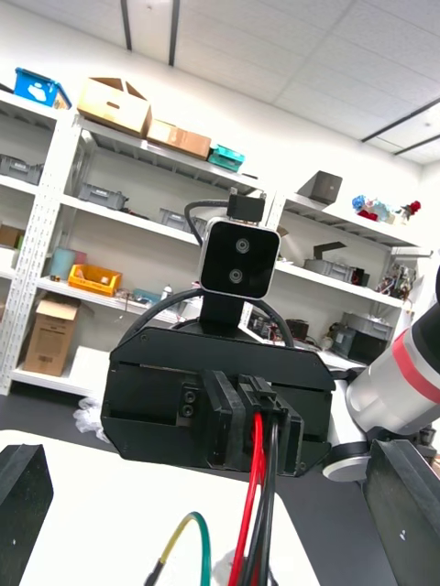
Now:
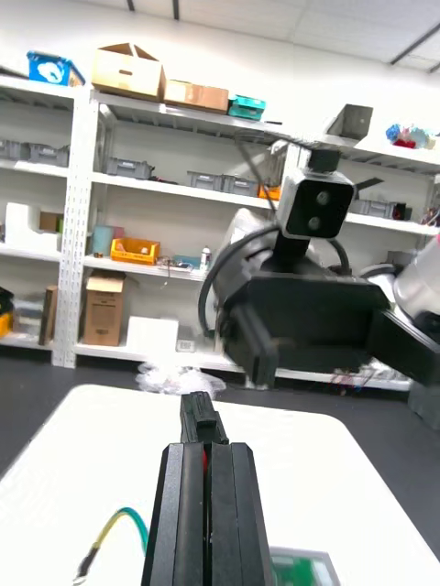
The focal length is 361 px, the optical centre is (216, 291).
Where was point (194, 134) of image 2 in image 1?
[173, 173]
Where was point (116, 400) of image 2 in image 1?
hidden
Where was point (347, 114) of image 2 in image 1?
[319, 180]
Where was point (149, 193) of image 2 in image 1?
[119, 223]
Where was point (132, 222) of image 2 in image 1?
[96, 249]
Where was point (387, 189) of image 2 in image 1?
[348, 254]
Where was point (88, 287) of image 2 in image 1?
[38, 310]
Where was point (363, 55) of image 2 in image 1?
[338, 130]
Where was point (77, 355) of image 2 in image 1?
[13, 381]
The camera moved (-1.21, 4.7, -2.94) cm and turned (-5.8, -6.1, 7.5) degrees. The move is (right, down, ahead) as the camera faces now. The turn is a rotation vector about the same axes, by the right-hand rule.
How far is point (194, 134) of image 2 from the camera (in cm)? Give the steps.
Match in image 1: (173, 173)
Lens distortion: small
Without the rotation = (173, 173) rotated by (5.8, 6.1, -7.5) degrees = (193, 137)
Shift in y = 137 − 134 = 3 px, too small to triangulate
Estimated depth ≈ 275.0 cm
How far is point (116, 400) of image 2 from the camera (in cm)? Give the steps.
Match in image 1: hidden, so can't triangulate
Estimated depth ≈ 92.9 cm
